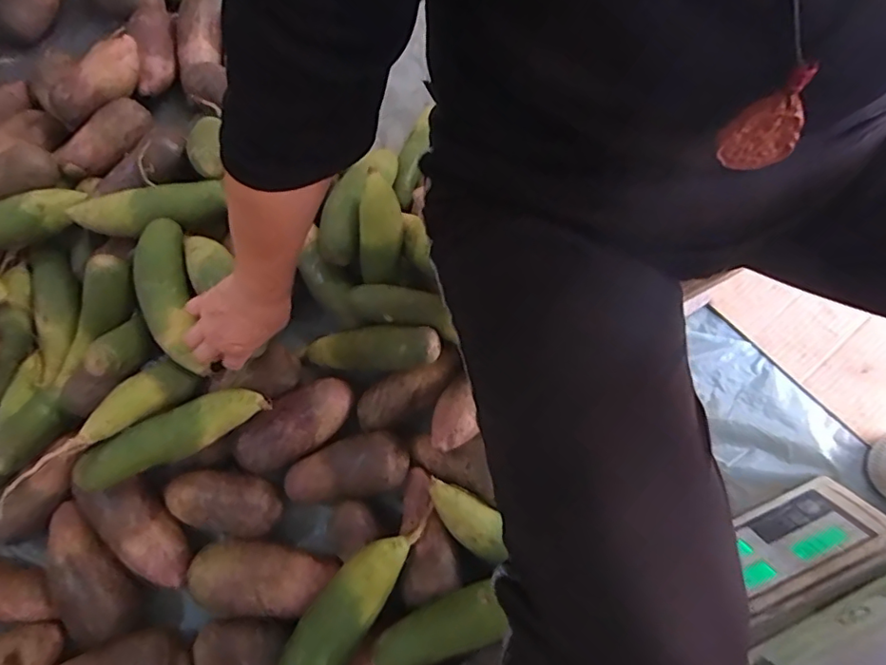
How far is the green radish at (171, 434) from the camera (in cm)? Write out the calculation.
Opposite edges: (73, 477), (264, 398)
Physical span ≈ 23.3 cm
Span in pixels = √((264 - 73)² + (477 - 398)²) = 207 px
Focal length ≈ 540 px
Distance = focal length · physical span / span in pixels = 540 · 23.3 / 207 = 60.8 cm
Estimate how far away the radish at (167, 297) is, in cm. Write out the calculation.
Opposite edges: (158, 218), (188, 371)
Physical span ≈ 18.5 cm
Span in pixels = √((188 - 158)² + (371 - 218)²) = 156 px
Distance = focal length · physical span / span in pixels = 540 · 18.5 / 156 = 64.0 cm
